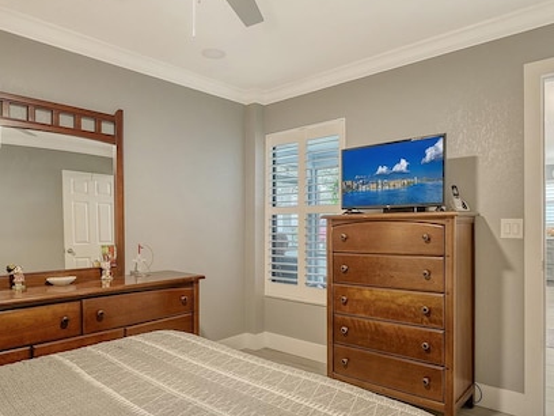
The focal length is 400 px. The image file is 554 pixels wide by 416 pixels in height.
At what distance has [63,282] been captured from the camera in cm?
274

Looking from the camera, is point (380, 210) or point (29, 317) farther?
point (380, 210)

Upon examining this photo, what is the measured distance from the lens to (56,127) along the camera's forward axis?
2863 millimetres

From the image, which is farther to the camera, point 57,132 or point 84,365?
point 57,132

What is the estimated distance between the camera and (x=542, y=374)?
2.45 meters

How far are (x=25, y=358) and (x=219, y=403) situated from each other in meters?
1.66

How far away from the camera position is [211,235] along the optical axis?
12.5ft

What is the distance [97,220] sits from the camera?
3.03 meters

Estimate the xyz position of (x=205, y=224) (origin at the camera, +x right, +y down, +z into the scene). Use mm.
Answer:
(-669, 163, 3761)

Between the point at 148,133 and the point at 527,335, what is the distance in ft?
10.5

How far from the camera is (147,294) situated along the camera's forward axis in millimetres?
2752

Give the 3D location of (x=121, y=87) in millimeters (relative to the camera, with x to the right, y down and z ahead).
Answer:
(-1233, -953, 3231)

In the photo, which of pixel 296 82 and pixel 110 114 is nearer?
pixel 110 114

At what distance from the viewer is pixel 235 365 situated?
1430 millimetres

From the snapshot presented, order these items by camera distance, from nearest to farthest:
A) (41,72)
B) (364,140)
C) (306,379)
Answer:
1. (306,379)
2. (41,72)
3. (364,140)

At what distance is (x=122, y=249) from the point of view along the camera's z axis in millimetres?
3141

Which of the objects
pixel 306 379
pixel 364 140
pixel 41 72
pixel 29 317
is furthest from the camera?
pixel 364 140

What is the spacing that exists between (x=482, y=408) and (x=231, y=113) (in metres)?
3.31

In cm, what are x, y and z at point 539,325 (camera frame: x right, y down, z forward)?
(169, 76, 245)

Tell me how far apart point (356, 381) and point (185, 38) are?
2.76 meters

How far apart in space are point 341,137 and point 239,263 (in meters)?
1.62

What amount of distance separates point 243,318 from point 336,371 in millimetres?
1437

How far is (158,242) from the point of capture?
3403 millimetres
